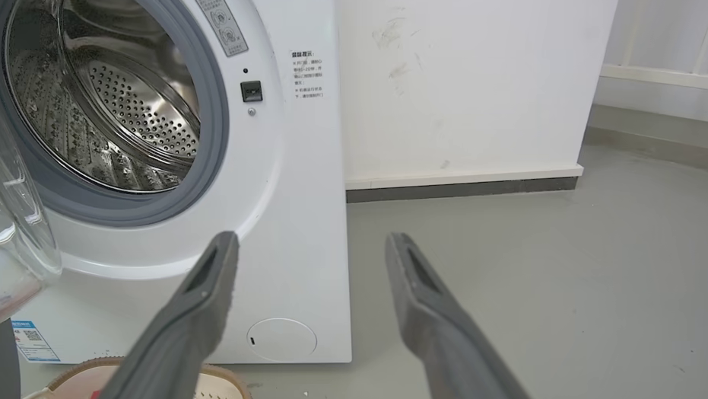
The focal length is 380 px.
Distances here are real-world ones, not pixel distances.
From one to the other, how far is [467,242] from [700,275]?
45.7cm

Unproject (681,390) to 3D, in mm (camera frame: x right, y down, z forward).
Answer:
(502, 293, 611)

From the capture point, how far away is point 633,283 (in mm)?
820

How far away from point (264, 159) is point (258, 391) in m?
0.409

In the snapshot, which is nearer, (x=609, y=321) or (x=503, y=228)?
(x=609, y=321)

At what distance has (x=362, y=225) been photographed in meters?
1.038

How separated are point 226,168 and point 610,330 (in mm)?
723

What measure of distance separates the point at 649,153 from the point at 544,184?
1.587 feet

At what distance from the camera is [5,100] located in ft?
1.490

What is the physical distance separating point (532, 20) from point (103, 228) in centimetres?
97.3

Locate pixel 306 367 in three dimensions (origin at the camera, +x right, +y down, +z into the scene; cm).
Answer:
(-8.6, 29.8, 64.9)

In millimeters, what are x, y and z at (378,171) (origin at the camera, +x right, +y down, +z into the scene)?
(63, -77, 1103)

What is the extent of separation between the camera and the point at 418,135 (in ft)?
3.455

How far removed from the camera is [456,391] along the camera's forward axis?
0.232 feet

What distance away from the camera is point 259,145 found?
442 mm

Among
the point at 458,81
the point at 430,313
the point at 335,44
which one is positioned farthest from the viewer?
the point at 458,81

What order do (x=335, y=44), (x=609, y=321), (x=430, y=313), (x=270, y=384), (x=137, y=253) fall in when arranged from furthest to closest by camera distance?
(x=609, y=321)
(x=270, y=384)
(x=137, y=253)
(x=335, y=44)
(x=430, y=313)

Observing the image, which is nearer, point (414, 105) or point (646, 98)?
point (414, 105)

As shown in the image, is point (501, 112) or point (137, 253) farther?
point (501, 112)

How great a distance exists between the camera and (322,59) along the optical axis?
38.3cm

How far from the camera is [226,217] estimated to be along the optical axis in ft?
1.595

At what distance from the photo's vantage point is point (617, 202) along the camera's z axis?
42.72 inches

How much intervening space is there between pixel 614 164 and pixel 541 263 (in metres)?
0.617
